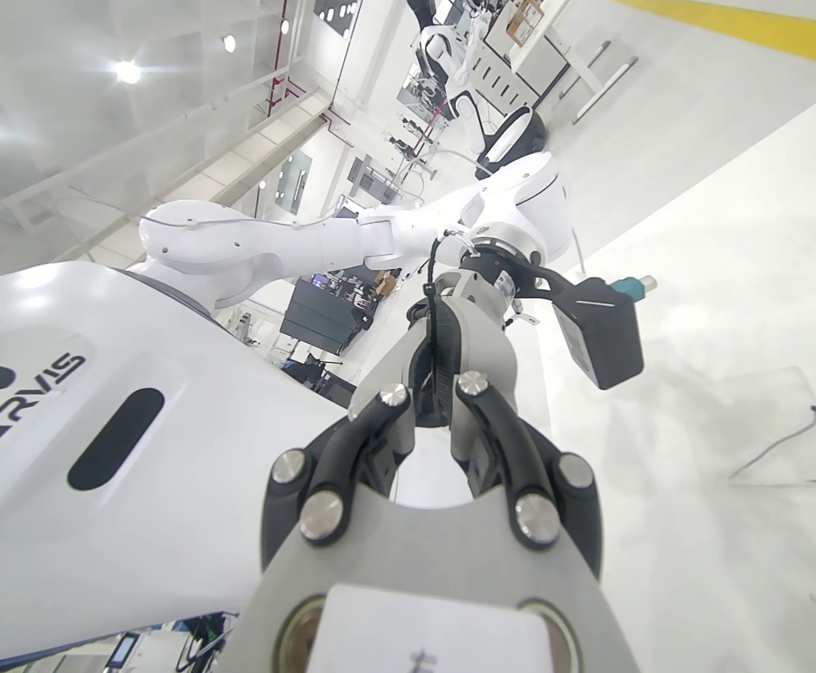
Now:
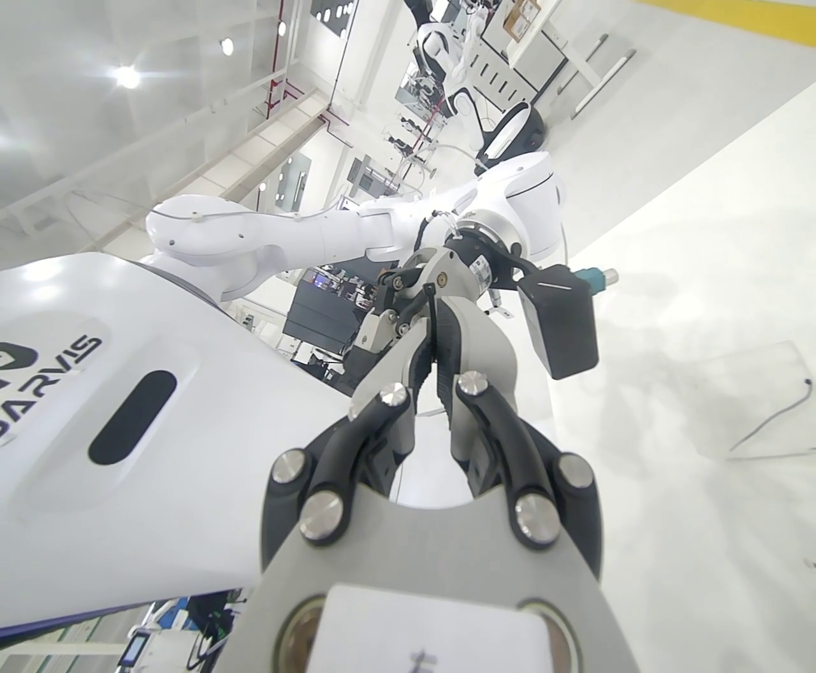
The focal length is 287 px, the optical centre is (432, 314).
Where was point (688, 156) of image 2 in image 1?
[689, 165]
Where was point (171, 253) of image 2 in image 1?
[164, 261]
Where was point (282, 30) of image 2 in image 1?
[285, 29]
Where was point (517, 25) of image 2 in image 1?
[521, 29]
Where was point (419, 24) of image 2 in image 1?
[422, 26]
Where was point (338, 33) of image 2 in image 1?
[341, 32]
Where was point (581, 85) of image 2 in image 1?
[582, 90]
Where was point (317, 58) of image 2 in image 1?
[320, 57]
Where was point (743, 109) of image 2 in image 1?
[745, 119]
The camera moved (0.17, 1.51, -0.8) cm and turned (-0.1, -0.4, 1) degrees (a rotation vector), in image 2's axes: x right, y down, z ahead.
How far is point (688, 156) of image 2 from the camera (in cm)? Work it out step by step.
In image 1: (689, 165)
Lens distortion: small
Without the rotation = (689, 165) rotated by (0.1, 0.4, -1) degrees = (690, 159)
Disparity in y = 159 - 156 = 3 px, too small to triangulate
Estimated depth ≈ 127.5 cm
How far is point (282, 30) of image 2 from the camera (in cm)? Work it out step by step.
In image 1: (285, 29)
Lens distortion: small
Without the rotation = (285, 29) rotated by (0.1, 0.4, -1) degrees = (282, 32)
Disparity in y = 32 - 30 = 2 px, too small to triangulate
Estimated depth ≈ 504.4 cm
